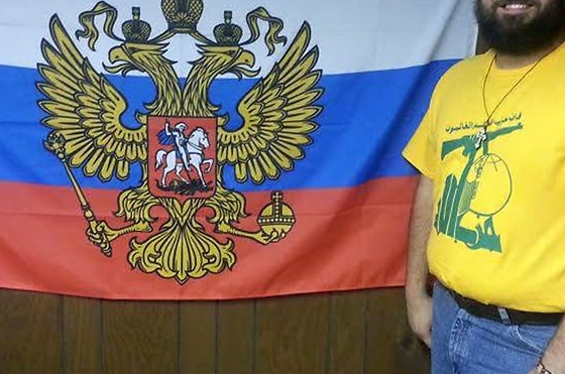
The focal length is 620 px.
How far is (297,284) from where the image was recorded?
5.39ft

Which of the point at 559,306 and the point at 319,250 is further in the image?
the point at 319,250

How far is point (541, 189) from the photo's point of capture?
1113 mm

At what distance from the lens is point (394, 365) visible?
172 centimetres

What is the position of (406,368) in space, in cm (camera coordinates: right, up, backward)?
(34, -50, -172)

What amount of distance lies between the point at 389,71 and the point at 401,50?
57 millimetres

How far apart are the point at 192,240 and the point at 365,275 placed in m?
0.47

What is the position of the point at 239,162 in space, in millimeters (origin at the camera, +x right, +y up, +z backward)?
(-108, 62, -1566)

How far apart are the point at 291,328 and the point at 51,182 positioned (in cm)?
73

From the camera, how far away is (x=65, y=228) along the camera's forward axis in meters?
1.59

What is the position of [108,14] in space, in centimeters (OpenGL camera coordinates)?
(-42, 42, -148)

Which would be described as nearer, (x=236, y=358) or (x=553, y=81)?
(x=553, y=81)

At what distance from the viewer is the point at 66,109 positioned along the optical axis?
60.3 inches

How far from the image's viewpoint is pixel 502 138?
1166 mm

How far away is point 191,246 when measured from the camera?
5.27 ft

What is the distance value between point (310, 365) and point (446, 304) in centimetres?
53

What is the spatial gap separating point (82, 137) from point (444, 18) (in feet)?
3.11

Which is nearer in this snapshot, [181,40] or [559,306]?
[559,306]

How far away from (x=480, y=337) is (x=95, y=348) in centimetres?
102

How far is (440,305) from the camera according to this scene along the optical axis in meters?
1.35

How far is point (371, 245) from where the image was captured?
1.62m
